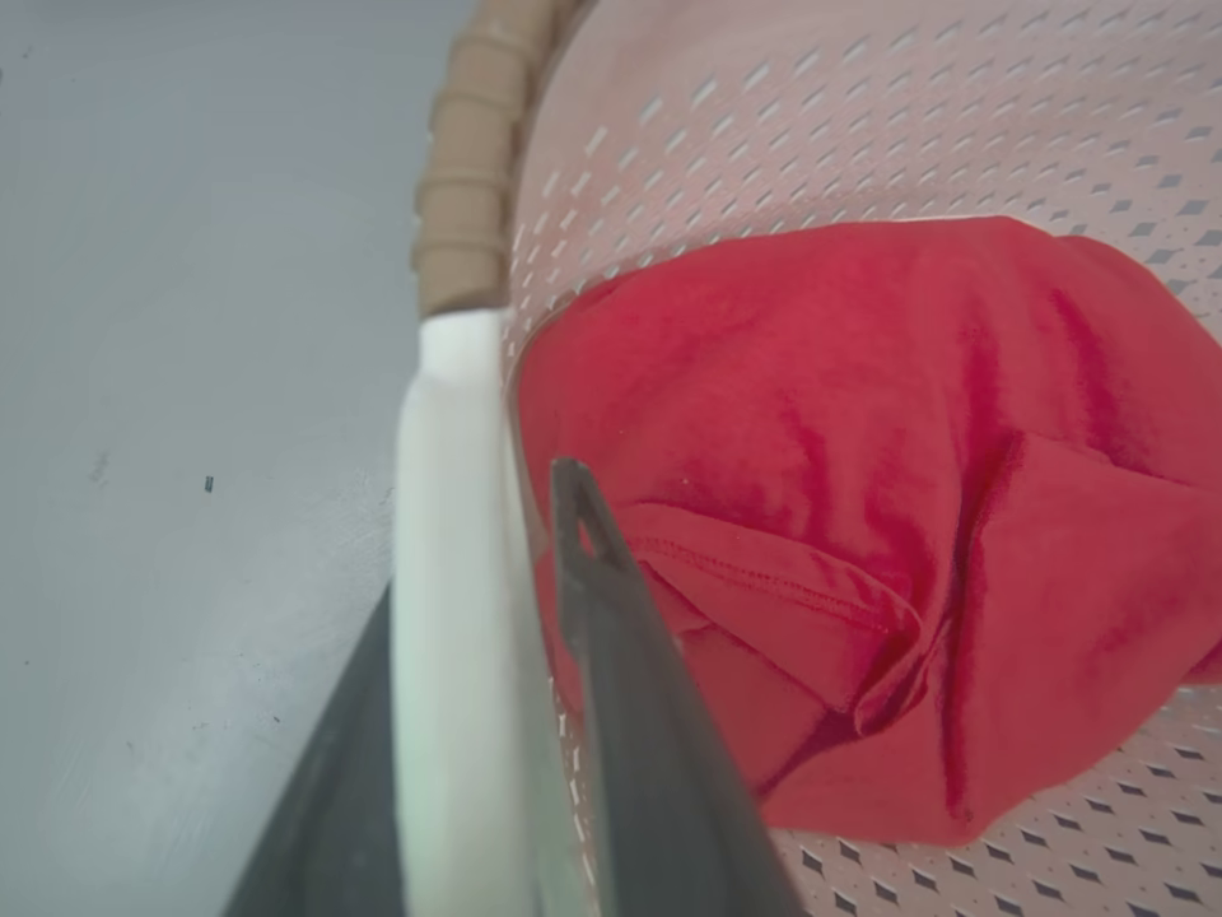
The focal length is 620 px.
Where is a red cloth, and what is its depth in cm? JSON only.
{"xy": [913, 424], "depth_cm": 18.2}
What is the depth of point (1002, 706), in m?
0.179
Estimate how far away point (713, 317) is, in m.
0.198
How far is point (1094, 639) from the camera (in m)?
0.173
